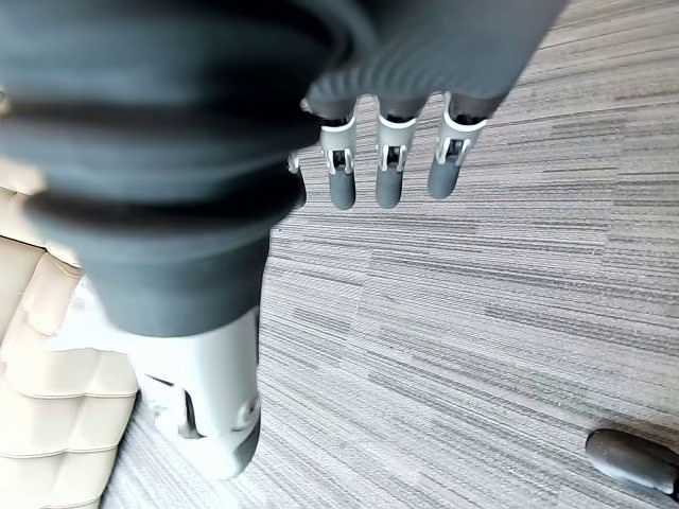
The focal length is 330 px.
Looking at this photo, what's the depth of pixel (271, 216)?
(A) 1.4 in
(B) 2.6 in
(B) 2.6 in

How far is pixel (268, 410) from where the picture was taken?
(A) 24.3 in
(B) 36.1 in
(B) 36.1 in

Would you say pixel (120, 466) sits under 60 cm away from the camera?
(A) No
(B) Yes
(A) No

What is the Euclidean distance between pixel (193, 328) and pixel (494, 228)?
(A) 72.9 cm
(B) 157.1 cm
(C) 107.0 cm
(A) 72.9 cm

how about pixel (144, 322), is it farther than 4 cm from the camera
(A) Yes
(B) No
(A) Yes

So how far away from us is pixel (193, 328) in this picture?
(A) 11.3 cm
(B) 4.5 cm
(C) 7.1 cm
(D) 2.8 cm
(C) 7.1 cm

